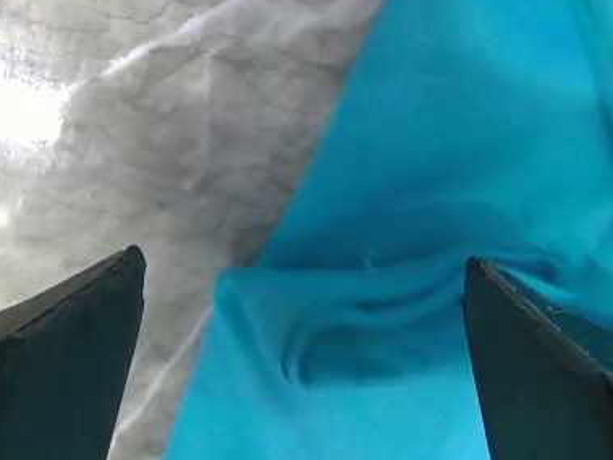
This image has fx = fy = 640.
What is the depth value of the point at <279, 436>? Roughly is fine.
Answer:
approx. 22 centimeters
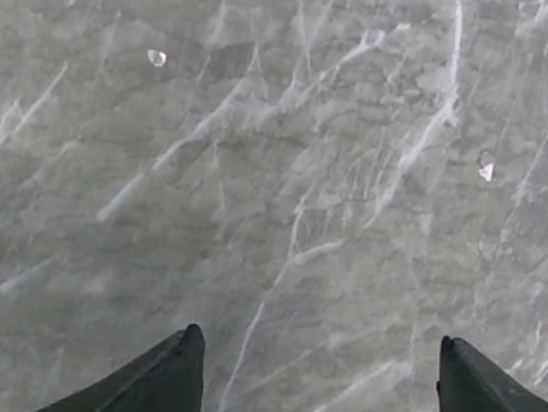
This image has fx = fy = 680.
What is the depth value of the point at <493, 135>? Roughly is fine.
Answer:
approx. 35 centimeters
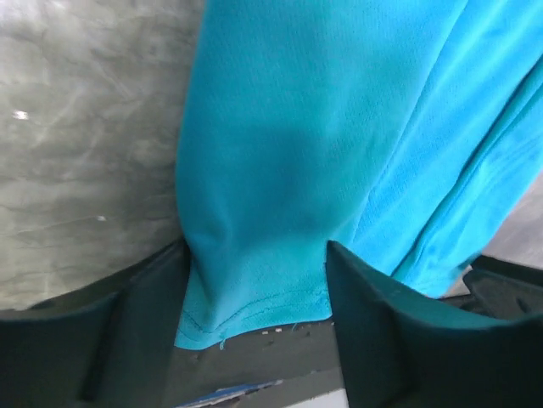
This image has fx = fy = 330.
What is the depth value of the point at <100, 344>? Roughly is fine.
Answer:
approx. 7 centimeters
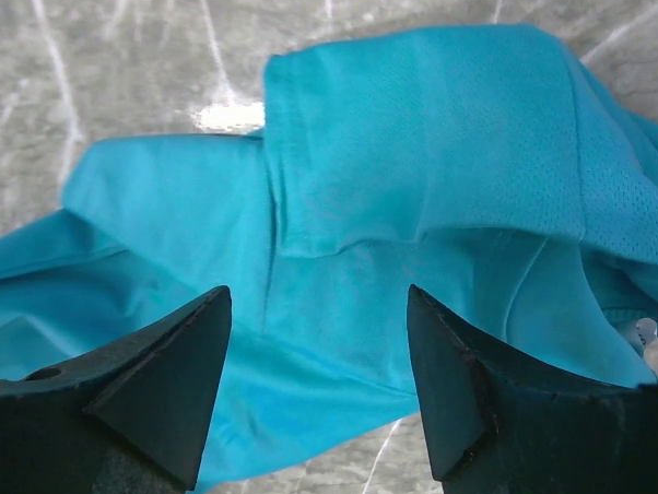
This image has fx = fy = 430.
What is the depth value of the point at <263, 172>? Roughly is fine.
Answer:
approx. 20 centimeters
